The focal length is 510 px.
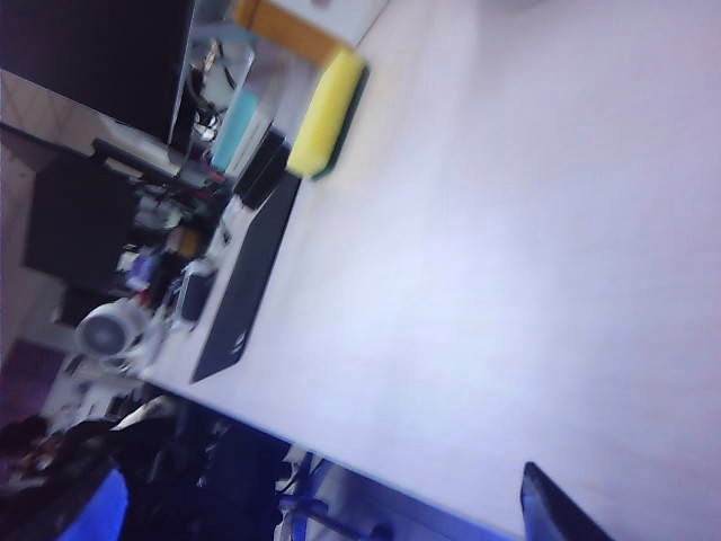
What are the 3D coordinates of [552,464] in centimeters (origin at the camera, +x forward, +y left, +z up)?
(12.1, -4.3, -4.6)

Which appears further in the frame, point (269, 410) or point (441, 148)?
point (269, 410)

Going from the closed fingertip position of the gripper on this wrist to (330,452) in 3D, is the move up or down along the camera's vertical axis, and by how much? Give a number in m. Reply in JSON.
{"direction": "down", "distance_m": 0.047}

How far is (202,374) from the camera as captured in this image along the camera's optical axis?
0.703m

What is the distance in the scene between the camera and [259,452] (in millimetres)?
1586

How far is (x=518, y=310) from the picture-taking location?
15.2 centimetres

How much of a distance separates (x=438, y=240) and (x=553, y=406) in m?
0.102

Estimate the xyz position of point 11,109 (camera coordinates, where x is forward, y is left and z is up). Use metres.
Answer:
(4.188, 2.902, 1.297)

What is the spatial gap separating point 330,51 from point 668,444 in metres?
0.583

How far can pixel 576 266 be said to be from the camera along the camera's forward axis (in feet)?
0.451

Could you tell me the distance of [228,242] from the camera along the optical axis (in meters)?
1.113

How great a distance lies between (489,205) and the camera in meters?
0.190

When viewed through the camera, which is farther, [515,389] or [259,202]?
[259,202]

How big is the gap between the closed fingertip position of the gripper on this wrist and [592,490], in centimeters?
5.9

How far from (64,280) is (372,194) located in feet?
6.394

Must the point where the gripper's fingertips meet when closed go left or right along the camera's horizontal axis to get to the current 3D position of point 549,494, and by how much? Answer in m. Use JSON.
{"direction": "right", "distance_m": 0.041}

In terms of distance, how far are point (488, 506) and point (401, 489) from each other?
0.149 feet

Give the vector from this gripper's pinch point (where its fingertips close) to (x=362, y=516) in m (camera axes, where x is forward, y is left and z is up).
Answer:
(1.546, 0.007, -0.754)

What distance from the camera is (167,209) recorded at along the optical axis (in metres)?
1.883

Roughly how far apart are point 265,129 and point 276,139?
0.030 m

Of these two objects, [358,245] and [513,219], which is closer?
[513,219]

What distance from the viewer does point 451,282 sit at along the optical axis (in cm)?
19.4

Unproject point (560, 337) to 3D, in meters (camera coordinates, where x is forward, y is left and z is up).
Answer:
(0.133, -0.050, -0.018)

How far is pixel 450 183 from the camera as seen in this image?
0.227 meters

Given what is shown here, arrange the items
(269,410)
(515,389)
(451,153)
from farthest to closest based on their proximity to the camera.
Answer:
1. (269,410)
2. (451,153)
3. (515,389)

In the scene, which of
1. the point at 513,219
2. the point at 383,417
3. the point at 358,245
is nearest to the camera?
the point at 513,219

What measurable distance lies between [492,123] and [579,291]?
0.101 meters
